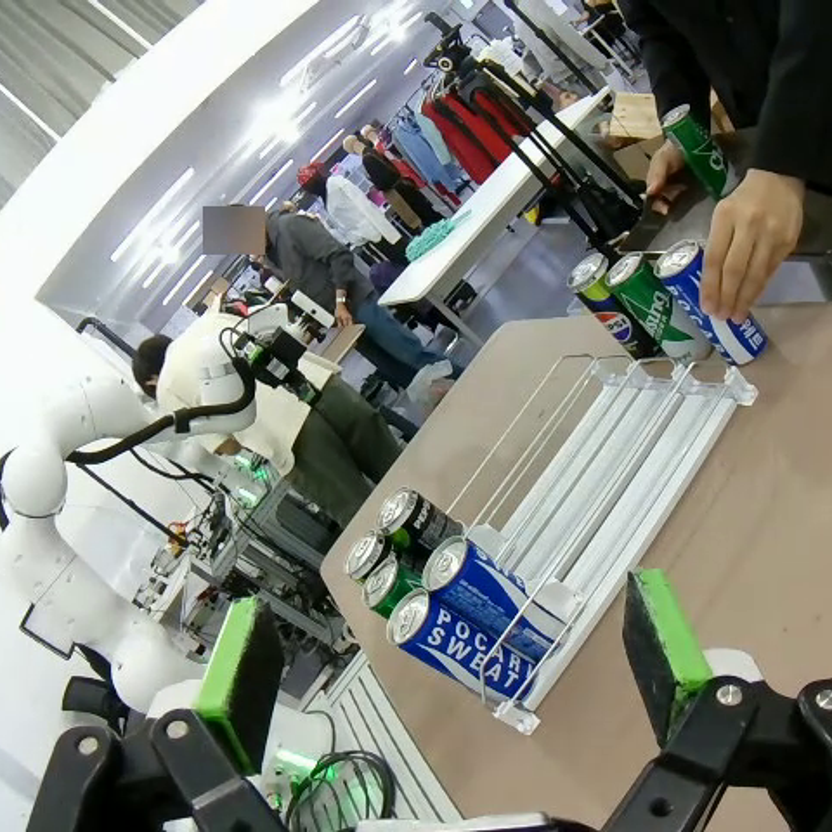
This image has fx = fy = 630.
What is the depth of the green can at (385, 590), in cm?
58.3
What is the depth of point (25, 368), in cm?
324.6
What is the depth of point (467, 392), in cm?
111.7
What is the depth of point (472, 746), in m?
0.54
